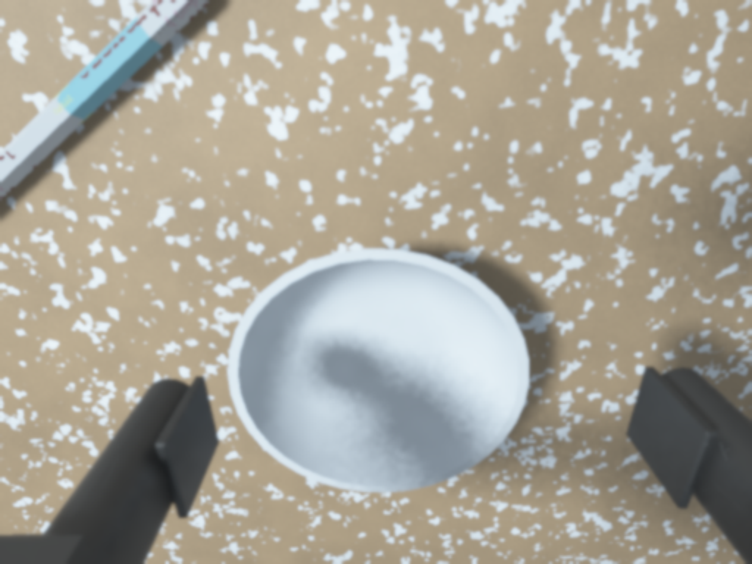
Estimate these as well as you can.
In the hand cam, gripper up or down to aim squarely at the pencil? up
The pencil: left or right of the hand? left
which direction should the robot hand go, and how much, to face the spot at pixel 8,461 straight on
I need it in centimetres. left 16.4 cm; down 7.3 cm
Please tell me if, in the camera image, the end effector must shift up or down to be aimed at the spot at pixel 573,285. up
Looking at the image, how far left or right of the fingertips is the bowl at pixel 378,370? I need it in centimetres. left 1.0 cm
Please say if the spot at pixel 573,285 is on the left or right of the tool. right
